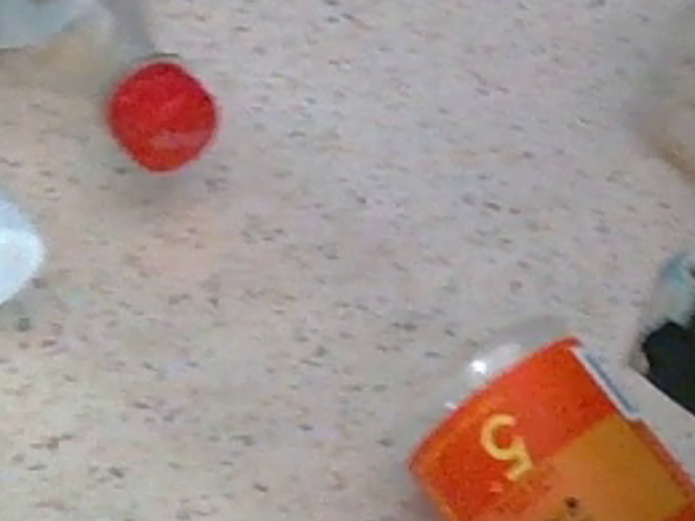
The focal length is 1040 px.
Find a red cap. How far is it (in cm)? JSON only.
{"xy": [159, 105], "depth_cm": 29.6}
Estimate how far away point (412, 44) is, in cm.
38.9
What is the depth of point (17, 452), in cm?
28.0
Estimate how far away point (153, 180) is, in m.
0.334
